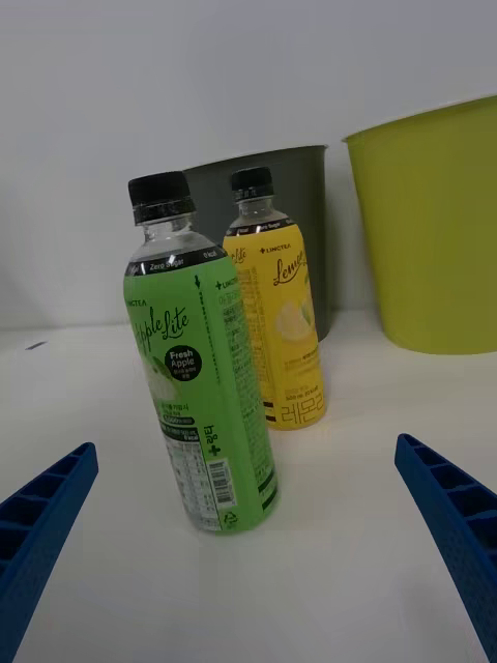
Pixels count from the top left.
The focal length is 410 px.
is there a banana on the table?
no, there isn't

What's the distance between point <386, 210> and the green bottle located at <200, 364>? No need to be exact.
28 centimeters

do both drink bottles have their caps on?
yes, both do

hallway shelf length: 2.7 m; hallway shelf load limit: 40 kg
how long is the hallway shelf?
2.7 m

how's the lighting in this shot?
it's a bit dim and flat, but everything is still easy to make out.

Could you estimate how far the green bottle located at <200, 364> is from the camera? No need to be exact.
21 centimeters

what is distance of the yellow bottle located at <275, 321> to the camera
No need to be exact.
31 centimeters

